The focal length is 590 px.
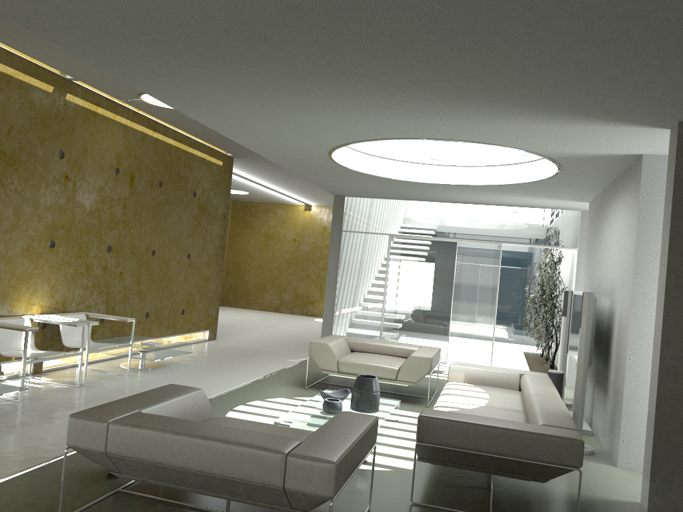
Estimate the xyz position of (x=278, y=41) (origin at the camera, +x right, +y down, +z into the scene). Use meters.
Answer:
(-0.35, -1.20, 3.31)

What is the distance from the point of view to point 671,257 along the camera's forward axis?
408 cm

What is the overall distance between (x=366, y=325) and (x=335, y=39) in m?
6.94

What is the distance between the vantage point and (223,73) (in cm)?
397

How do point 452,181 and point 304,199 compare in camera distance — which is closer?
point 452,181

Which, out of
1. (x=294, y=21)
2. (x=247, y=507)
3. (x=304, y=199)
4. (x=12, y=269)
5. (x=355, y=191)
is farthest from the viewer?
(x=304, y=199)

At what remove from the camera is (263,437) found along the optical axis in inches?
118

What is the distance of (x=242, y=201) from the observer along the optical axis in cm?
1817

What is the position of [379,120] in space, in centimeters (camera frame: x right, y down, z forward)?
(31, -110, 481)

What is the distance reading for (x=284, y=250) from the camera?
17.7m

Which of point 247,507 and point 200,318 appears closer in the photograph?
point 247,507

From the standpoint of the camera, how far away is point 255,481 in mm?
2826

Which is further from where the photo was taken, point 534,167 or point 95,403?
point 534,167

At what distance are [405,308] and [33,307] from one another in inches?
212

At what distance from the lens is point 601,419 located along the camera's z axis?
5921 millimetres

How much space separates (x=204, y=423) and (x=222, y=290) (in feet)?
50.0

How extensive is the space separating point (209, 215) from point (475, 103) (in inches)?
265

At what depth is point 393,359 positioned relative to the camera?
7241 millimetres

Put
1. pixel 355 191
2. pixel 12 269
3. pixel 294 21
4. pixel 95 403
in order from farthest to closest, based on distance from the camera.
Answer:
pixel 355 191, pixel 12 269, pixel 95 403, pixel 294 21

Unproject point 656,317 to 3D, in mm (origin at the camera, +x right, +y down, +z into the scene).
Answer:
(2253, 436, 4229)

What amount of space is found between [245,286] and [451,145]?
40.3 ft

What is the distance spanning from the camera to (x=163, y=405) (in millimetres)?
3534

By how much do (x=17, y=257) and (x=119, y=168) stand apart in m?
1.93
